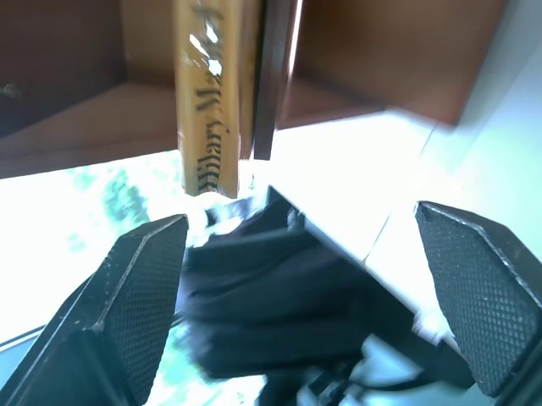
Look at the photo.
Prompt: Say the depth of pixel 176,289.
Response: Pixel 176,289 sits about 0.090 m away.

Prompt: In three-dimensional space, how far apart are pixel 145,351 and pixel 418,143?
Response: I get 0.282 m.

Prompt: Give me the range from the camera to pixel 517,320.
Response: Depth: 0.062 m.

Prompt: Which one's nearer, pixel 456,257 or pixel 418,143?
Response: Pixel 456,257 is closer.

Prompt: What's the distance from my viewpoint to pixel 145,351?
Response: It's 0.071 m away.

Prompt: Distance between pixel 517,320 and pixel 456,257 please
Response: Just about 0.021 m.

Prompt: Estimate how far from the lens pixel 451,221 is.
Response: I'd say 0.084 m.

